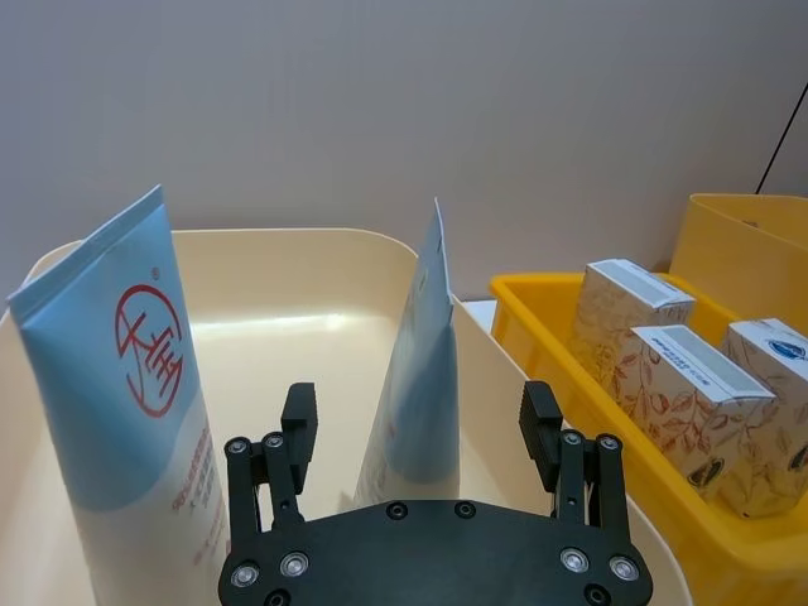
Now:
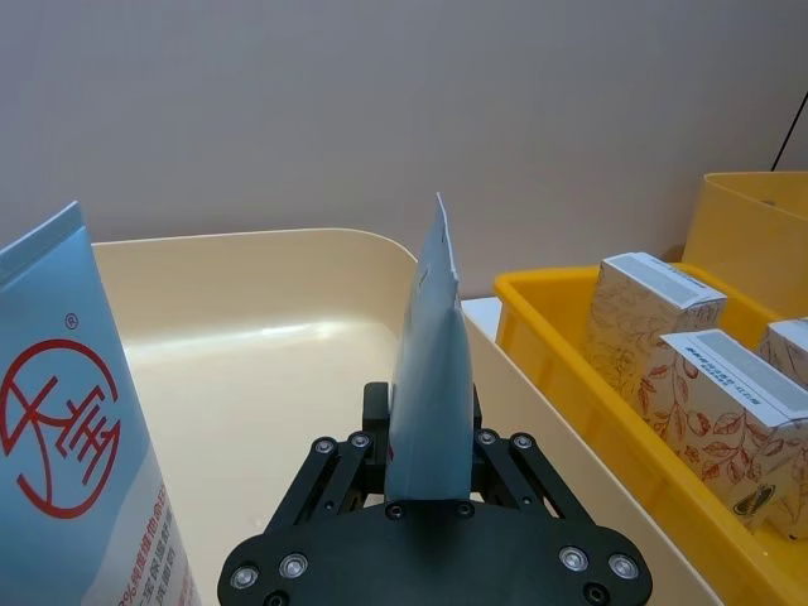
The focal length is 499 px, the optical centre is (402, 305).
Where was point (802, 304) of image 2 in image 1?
[773, 315]
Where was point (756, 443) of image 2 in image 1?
[704, 417]
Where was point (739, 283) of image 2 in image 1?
[719, 294]
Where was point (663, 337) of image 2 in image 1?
[633, 329]
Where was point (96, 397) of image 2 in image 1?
[168, 334]
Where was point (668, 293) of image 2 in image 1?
[643, 294]
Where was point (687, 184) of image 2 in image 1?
[675, 203]
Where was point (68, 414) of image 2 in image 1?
[152, 343]
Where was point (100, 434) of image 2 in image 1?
[170, 364]
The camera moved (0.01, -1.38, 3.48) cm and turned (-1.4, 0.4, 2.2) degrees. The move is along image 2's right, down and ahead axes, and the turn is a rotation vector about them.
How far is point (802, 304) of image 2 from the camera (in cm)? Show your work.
Match in image 1: (773, 315)
Lens distortion: small
Without the rotation = (773, 315) rotated by (1.4, -0.4, -2.2) degrees = (768, 289)
Disparity in x = 768 - 802 = -34 px
Pixels from centre = 768 - 402 = 366 px
Depth = (focal length * move right - pixels from centre * move ahead) / disparity = (499 * 0.01 - 366 * 3.48) / (-34) = (4.99 - 1273.68) / (-34) = -1268.69 / (-34) = 37.3 cm
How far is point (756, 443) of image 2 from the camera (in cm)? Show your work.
Match in image 1: (704, 417)
Lens distortion: small
Without the rotation = (704, 417) rotated by (1.4, -0.4, -2.2) degrees = (702, 392)
Disparity in x = 702 - 756 = -54 px
Pixels from centre = 702 - 402 = 300 px
Depth = (focal length * move right - pixels from centre * move ahead) / disparity = (499 * 0.01 - 300 * 3.48) / (-54) = (4.99 - 1044) / (-54) = -1039.01 / (-54) = 19.2 cm
